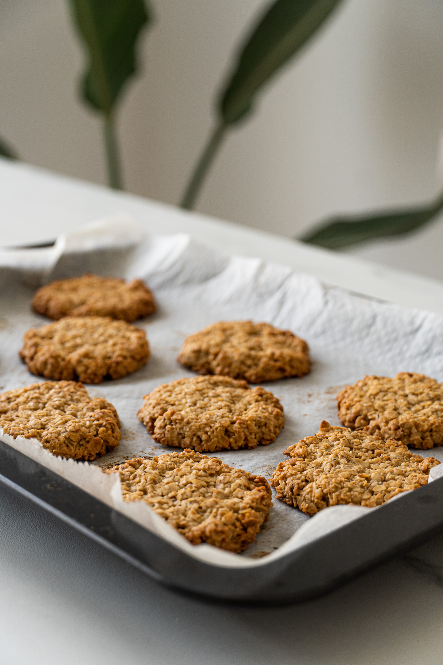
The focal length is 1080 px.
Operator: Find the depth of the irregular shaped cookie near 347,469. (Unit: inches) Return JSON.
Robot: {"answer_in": 20.3}
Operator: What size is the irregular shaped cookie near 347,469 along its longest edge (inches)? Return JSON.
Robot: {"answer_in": 3.1}
